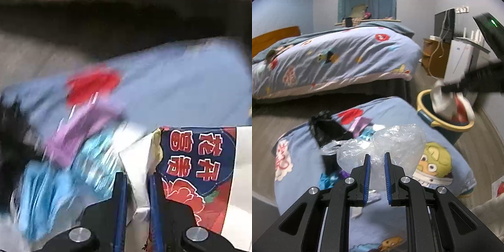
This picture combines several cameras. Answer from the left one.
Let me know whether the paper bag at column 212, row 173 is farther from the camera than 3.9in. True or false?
true
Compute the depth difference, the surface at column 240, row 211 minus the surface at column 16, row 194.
approx. -7.5in
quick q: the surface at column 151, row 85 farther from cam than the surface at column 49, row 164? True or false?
true
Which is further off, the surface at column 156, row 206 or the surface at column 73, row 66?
the surface at column 73, row 66
